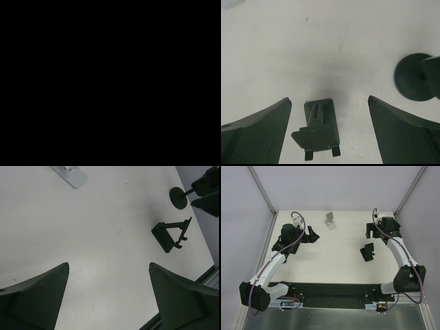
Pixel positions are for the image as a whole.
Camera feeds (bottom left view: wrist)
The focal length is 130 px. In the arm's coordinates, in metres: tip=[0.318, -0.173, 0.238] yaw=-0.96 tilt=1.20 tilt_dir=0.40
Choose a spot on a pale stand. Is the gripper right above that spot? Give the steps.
Pale stand: at (69, 175)
Spot straight below the gripper: (67, 276)
Offset right in the image ≈ -0.021 m
Offset up in the image ≈ 0.293 m
Image right, in the arm's axes = (cos(yaw), sin(yaw)) = (cos(-0.96), sin(-0.96)) = (0.574, -0.819)
Image up, in the arm's axes = (-sin(yaw), cos(yaw)) = (0.819, 0.574)
Move = offset right × image right + offset up × image up = -0.021 × (0.574, -0.819) + 0.293 × (0.819, 0.574) = (0.228, 0.185) m
Target = tip + move = (0.318, -0.173) + (0.228, 0.185) = (0.546, 0.012) m
Distance to move = √(0.228² + 0.185²) = 0.294 m
Lined up (within 0.02 m)? 0.294 ≥ 0.02, so no
